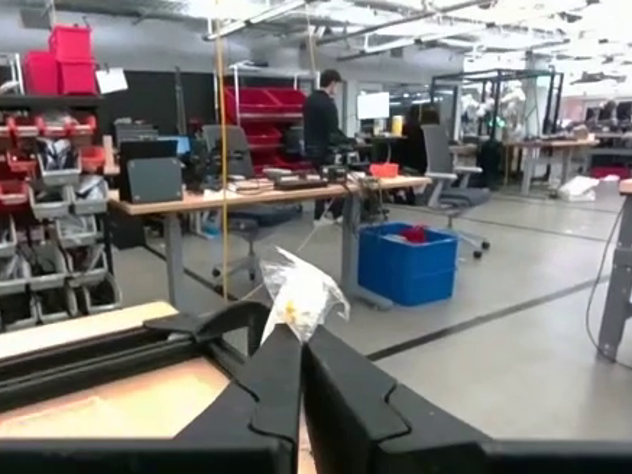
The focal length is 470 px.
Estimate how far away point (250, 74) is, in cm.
492.5
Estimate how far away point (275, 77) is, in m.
5.03
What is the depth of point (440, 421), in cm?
6.2
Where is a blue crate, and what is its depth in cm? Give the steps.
Location: (408, 263)
Opposite edges: (358, 260), (456, 268)
Size in pixels = sqrt((456 - 358)^2 + (268 - 260)^2) = 98 px
Actual size ≈ 60.2 cm
Depth = focal length * actual size / size in pixels = 470 * 60.2 / 98 = 288.7 cm
